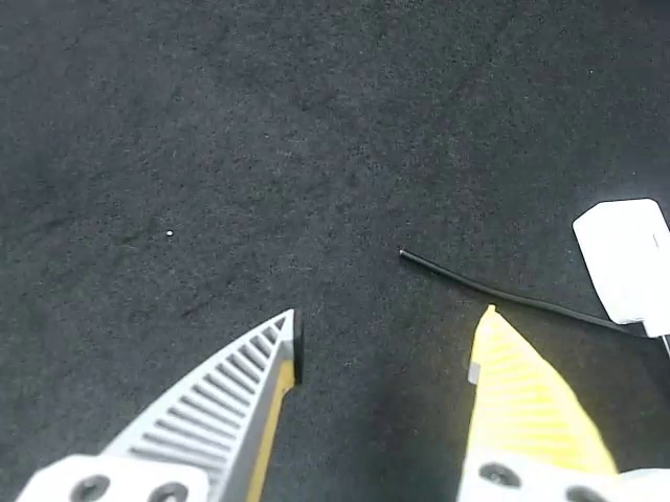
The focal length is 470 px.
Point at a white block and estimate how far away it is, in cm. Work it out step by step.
Pixel: (624, 259)
Opposite edges: (611, 201), (658, 336)
Size in the image = √((658 − 611)² + (336 − 201)²) = 143 px
True size ≈ 5.9 cm
Distance = focal length × true size ÷ size in the image = 470 × 5.9 ÷ 143 = 19.4 cm
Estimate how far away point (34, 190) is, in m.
0.200
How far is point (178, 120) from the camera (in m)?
0.218
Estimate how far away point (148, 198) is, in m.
0.203
